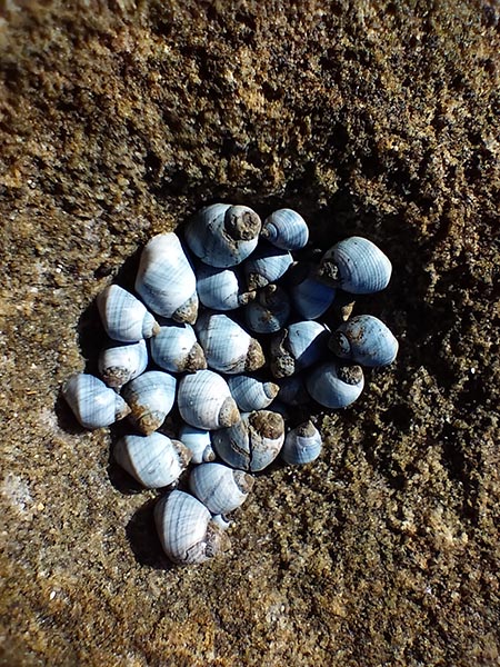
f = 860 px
The cluster of shell at (227,360) less wide than 2.2 cm?
=> No.
Check whether the blue-grey shell at (356,267) measures more than 2 cm from side to side.
=> No.
If I drew a straight line from the cluster of shell at (227,360) to the shell at (168,279), how long would it be in cm? Tell me briefly.
=> roughly 1.7 cm
How wide does the hand have to open to take the shell at (168,279) in cm? Tell me briefly.
=> The shell at (168,279): about 0.9 cm.
